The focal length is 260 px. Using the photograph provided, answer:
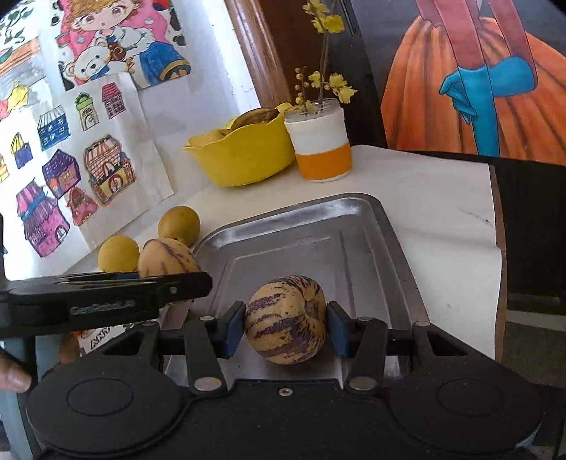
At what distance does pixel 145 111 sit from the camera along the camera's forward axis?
364 mm

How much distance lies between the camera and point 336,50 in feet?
1.65

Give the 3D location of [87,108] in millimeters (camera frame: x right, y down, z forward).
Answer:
(-308, -210, 280)

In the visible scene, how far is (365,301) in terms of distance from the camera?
16.8cm

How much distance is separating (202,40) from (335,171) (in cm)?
40.8

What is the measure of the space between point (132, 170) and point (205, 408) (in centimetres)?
42.7

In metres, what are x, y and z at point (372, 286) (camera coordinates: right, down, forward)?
(0.060, 0.029, 0.176)

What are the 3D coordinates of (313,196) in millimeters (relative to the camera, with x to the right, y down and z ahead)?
(34, -60, 326)

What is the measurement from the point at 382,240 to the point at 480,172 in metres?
0.21

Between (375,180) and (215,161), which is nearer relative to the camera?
(375,180)

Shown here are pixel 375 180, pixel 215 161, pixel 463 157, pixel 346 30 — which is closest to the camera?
pixel 375 180

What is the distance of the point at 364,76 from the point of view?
518 millimetres

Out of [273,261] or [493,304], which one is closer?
[493,304]

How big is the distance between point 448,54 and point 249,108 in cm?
46.2

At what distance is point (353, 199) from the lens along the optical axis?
25.6 cm

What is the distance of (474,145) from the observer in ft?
1.54

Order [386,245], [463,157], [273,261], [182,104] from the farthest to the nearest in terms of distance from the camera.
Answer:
[463,157]
[182,104]
[273,261]
[386,245]

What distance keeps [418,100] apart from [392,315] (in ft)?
1.83

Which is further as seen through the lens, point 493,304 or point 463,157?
point 463,157

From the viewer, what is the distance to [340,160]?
1.091 feet

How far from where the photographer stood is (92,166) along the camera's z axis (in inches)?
12.25

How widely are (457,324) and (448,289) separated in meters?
0.03

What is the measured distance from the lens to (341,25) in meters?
0.18
